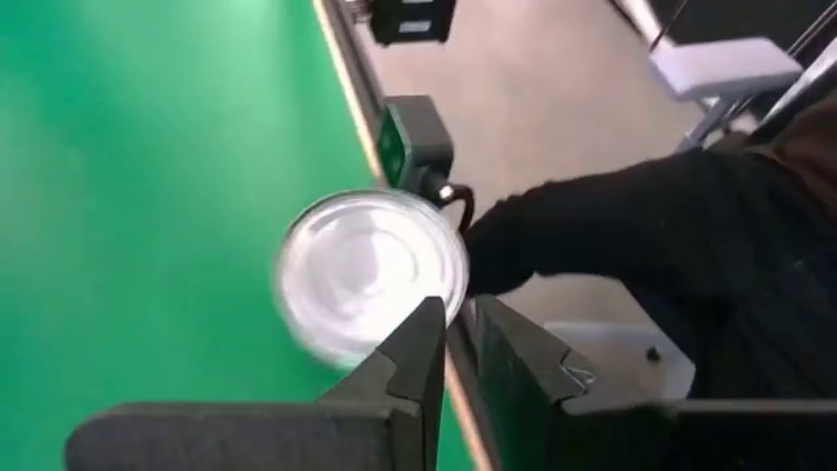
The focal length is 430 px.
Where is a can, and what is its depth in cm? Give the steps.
Location: (373, 255)
Endpoints: (280, 308), (455, 230)
Size in pixels = sqrt((455 - 280)**2 + (308 - 230)**2) = 192 px
Actual size ~ 7.7 cm
Distance from the camera = focal length * actual size / size in pixels = 430 * 7.7 / 192 = 17.2 cm
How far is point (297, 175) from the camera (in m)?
0.252
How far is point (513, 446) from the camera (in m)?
0.077
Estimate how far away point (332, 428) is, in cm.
3.5
